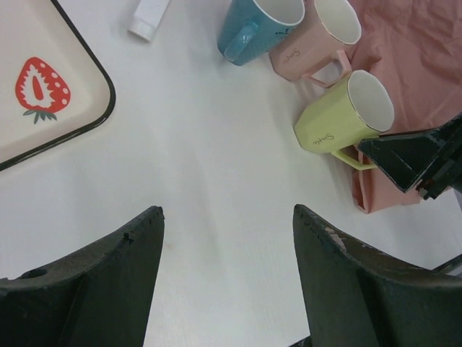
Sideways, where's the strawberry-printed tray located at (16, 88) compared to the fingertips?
Roughly 19.8 centimetres to the left.

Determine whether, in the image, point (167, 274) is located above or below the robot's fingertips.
Point (167, 274) appears below the robot's fingertips in the image.

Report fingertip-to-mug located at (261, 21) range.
27.6 centimetres from the fingertips.

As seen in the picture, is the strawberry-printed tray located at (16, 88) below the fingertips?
No.

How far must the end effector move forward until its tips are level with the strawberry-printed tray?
Approximately 16.7 centimetres.

